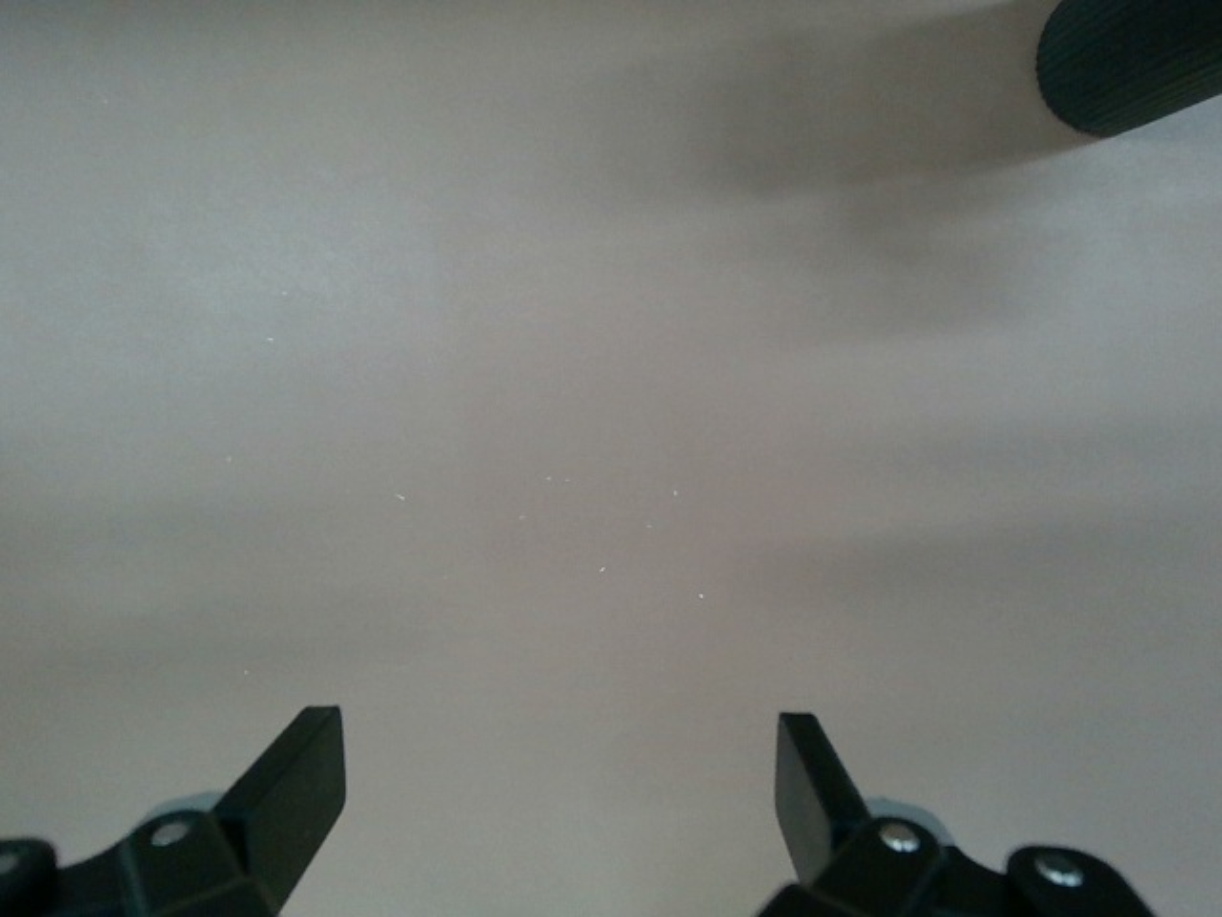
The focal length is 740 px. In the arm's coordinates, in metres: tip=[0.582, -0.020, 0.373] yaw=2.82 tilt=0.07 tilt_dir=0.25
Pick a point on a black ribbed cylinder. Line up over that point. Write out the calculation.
Black ribbed cylinder: at (1121, 65)
Spot straight below the gripper: (626, 465)
Gap right in the picture ≈ 0.267 m
Gap up in the picture ≈ 0.226 m
Picture right, in the arm's axes = (cos(yaw), sin(yaw)) = (cos(2.82), sin(2.82)) = (-0.949, 0.316)
Picture up, in the arm's axes = (-sin(yaw), cos(yaw)) = (-0.316, -0.949)
Move = gap right × picture right + gap up × picture up = 0.267 × (-0.949, 0.316) + 0.226 × (-0.316, -0.949) = (-0.325, -0.130) m
Target = tip + move = (0.582, -0.020) + (-0.325, -0.130) = (0.257, -0.150) m
Distance to move = √((-0.325)² + (-0.130)²) = 0.350 m
Lined up before the move (within 0.02 m)? 0.350 ≥ 0.02, so no
